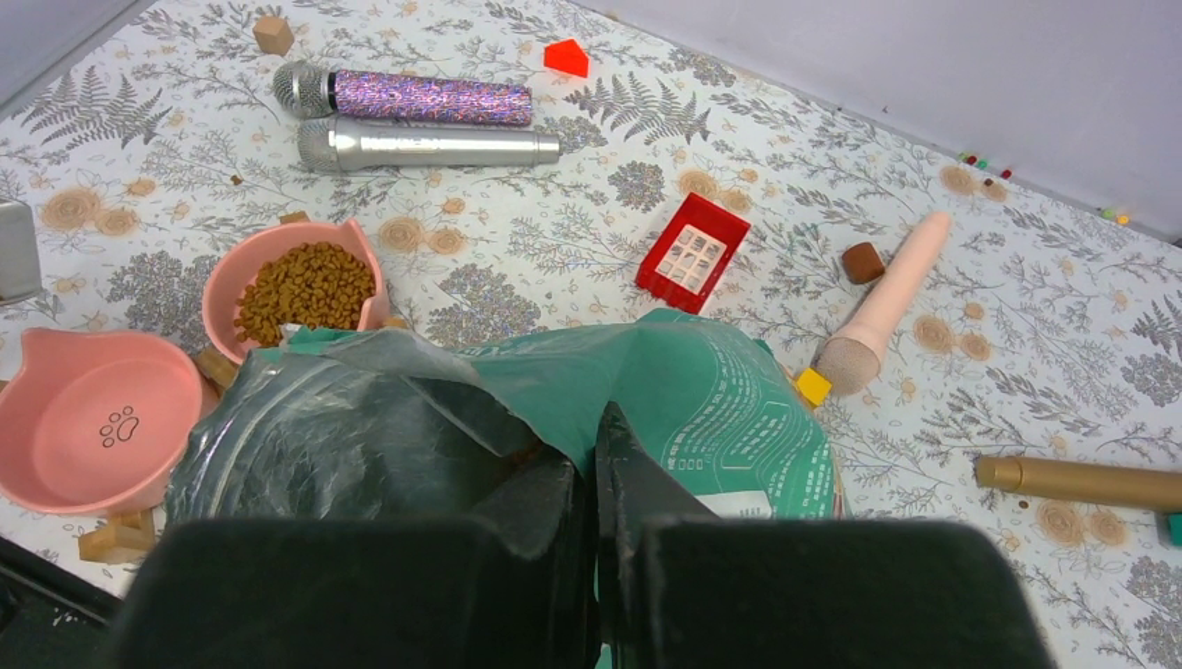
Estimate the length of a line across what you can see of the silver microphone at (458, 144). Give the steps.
Real size ≈ 23.3 cm
Opposite edges: (297, 144), (559, 144)
Size in pixels = 559 - 297 = 262 px
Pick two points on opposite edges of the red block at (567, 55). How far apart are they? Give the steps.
Real size ≈ 4.7 cm
Opposite edges: (545, 50), (589, 61)
Size in pixels = sqrt((589 - 545)^2 + (61 - 50)^2) = 45 px
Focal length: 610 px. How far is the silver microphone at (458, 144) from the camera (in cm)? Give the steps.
Distance from the camera = focal length * real size / size in pixels = 610 * 23.3 / 262 = 54.2 cm
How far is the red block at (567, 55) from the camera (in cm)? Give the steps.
Distance from the camera = focal length * real size / size in pixels = 610 * 4.7 / 45 = 63.7 cm
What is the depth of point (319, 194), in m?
0.549
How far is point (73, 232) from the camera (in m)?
0.507
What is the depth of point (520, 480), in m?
0.095
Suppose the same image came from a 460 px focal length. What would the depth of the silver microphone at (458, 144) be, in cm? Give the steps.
Distance from the camera = focal length * real size / size in pixels = 460 * 23.3 / 262 = 40.9 cm
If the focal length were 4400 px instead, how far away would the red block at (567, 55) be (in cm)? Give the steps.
Distance from the camera = focal length * real size / size in pixels = 4400 * 4.7 / 45 = 459.6 cm
